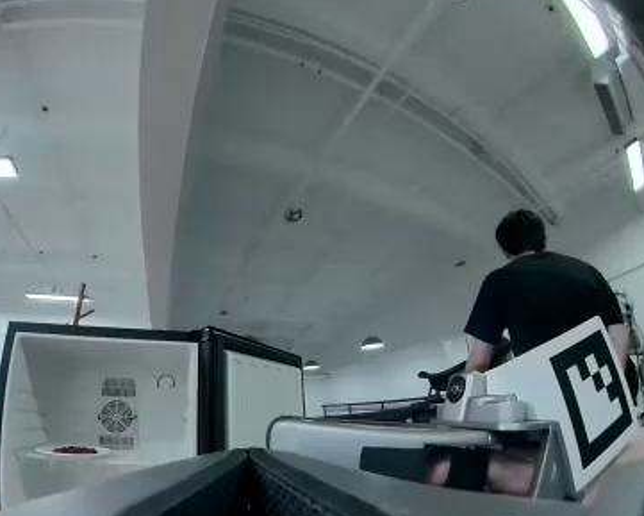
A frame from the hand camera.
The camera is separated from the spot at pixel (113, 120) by 208 centimetres.
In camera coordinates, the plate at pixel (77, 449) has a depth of 28 centimetres.
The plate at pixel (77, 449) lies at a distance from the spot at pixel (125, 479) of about 53 centimetres.
